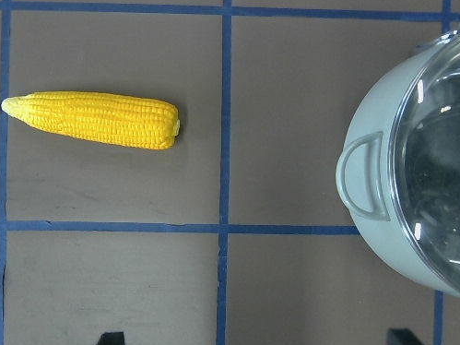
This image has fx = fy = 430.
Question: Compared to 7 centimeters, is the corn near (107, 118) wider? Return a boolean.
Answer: false

